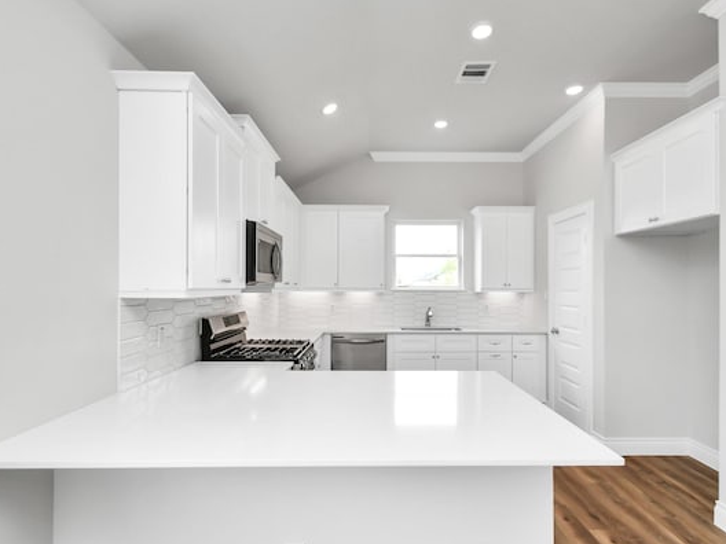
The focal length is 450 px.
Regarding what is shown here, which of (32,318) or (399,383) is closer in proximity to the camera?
(32,318)

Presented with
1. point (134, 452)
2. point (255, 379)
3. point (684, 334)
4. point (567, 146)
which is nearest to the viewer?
point (134, 452)

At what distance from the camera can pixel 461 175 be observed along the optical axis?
18.2ft

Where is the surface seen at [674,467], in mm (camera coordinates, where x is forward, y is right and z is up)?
(3304, 2389, -1502)

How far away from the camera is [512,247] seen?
516cm

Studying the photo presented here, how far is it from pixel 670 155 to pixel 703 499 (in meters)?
2.26

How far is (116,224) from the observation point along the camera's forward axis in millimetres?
1939

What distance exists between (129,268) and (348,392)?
1.09 metres

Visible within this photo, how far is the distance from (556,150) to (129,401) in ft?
14.4

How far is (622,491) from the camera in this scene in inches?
116

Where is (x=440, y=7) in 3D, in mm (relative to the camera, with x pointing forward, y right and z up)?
(2603, 455, 1538)

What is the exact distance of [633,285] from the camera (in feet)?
11.7

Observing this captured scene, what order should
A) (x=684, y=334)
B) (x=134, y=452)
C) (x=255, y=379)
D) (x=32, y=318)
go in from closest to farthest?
(x=134, y=452) < (x=32, y=318) < (x=255, y=379) < (x=684, y=334)

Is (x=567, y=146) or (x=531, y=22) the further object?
(x=567, y=146)

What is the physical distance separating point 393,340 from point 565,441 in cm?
367

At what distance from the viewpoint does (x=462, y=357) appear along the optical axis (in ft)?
16.1

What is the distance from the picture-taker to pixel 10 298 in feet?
4.61

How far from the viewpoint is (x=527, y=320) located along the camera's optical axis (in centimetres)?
530

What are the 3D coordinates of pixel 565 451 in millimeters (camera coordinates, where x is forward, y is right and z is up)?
(1213, 566, -500)

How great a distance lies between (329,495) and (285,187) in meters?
3.05

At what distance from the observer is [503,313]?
541 centimetres

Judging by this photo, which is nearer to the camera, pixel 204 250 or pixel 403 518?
pixel 403 518

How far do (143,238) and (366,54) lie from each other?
1983mm
